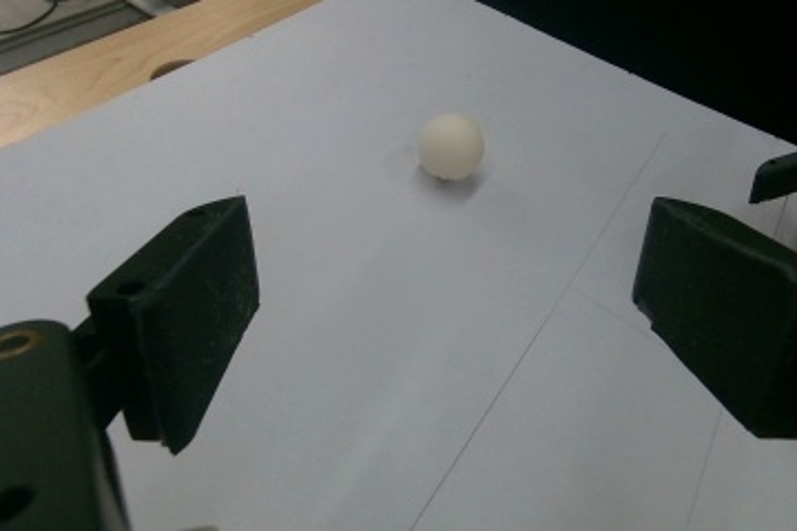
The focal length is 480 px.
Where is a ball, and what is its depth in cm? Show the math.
Pixel: (452, 144)
Edges: (450, 113), (450, 180)
Span in pixels = 180 - 113 = 67 px
Real span ≈ 3.8 cm
Distance from the camera = focal length · real span / span in pixels = 480 · 3.8 / 67 = 27.2 cm
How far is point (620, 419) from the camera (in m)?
0.223
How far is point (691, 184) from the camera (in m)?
0.338
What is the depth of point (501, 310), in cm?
25.0
